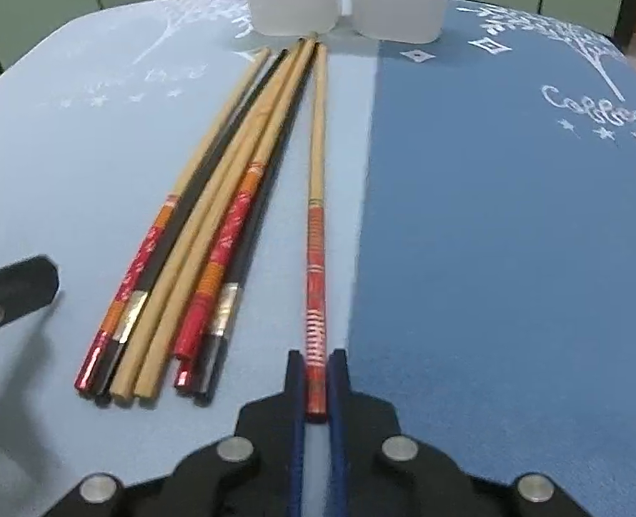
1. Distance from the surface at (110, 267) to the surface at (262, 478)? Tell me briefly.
Somewhere around 116 mm.
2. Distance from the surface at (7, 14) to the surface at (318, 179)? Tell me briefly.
Somewhere around 1517 mm.
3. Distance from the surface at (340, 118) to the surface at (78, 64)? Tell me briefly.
Somewhere around 238 mm.
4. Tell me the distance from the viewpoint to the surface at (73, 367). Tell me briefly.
The camera is 130 mm from the surface at (73, 367).
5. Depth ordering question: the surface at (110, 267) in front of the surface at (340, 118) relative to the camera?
yes
